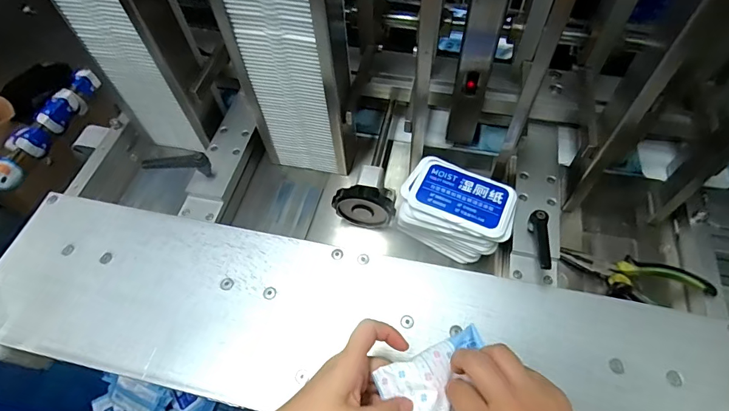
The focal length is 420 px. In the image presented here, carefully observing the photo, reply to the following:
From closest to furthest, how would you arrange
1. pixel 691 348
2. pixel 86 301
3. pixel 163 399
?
1. pixel 691 348
2. pixel 86 301
3. pixel 163 399

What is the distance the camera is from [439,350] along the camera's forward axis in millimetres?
372

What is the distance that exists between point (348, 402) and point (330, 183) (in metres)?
0.320

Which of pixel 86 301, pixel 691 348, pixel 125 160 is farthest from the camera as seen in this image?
pixel 125 160

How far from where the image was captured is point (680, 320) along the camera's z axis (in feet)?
1.353

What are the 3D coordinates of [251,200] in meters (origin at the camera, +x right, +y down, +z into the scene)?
(-0.158, -0.006, 0.585)

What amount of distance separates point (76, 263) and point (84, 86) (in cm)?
73.0

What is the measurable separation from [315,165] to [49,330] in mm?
354

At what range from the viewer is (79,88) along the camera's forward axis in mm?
1004

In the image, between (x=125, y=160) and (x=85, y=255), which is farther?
(x=125, y=160)

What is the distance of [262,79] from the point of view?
466mm

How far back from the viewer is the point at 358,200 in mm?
504

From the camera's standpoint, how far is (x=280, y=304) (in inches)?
17.72

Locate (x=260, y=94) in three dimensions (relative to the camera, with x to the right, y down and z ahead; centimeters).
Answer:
(-12.1, -12.9, 48.7)

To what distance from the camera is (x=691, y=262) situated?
0.487m

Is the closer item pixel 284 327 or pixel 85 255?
pixel 284 327

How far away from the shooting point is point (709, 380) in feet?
1.256

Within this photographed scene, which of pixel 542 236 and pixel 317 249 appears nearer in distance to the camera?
pixel 542 236

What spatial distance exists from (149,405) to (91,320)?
835 mm

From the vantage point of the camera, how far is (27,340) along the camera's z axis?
1.417 ft

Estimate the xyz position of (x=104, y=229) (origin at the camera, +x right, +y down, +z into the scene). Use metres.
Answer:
(-0.311, 0.029, 0.500)

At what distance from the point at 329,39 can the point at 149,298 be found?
13.14 inches

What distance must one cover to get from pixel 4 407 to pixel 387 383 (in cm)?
121.8
